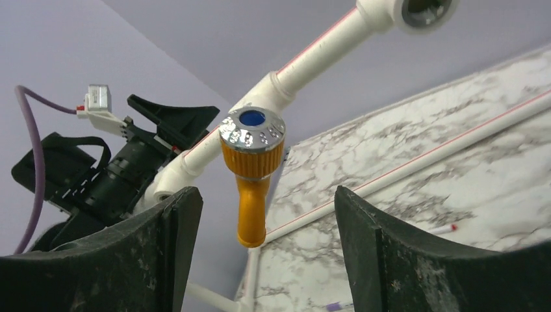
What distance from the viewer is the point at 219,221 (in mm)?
822

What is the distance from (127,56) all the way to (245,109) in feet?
2.485

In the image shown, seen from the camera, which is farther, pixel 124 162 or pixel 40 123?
pixel 40 123

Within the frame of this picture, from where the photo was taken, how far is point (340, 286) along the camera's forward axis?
1.749ft

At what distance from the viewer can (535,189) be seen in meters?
0.399

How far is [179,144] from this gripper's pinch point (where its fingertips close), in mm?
269

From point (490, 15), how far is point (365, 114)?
0.349 meters

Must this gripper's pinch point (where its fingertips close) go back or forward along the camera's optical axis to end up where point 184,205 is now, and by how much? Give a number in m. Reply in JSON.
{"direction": "back", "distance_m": 0.027}

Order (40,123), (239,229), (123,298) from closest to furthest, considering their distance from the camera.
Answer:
(123,298) → (239,229) → (40,123)

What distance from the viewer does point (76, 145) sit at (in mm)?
345

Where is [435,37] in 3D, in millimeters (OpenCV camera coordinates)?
(327, -248, 576)

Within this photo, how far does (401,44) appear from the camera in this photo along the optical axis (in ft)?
2.006

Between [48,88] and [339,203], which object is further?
[48,88]

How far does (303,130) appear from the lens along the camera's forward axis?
0.955 metres

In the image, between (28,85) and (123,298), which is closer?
(123,298)

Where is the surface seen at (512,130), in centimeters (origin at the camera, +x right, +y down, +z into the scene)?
(39.8, -4.6, 47.2)

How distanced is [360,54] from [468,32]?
0.703ft

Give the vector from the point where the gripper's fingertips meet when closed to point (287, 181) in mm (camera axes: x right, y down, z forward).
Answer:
(38, 57, 737)

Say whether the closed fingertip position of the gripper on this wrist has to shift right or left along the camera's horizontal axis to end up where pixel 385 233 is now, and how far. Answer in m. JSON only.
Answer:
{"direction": "right", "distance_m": 0.038}

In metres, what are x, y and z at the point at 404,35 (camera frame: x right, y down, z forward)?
(0.270, -0.259, 0.593)

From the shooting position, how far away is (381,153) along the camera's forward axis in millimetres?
663

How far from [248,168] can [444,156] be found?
49.5cm

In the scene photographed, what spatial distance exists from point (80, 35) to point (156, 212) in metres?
0.814

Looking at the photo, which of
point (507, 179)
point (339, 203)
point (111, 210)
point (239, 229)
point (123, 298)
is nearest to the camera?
point (123, 298)

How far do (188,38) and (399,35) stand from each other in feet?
1.789

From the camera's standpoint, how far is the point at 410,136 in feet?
2.060

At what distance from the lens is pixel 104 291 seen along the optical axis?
6.6 cm
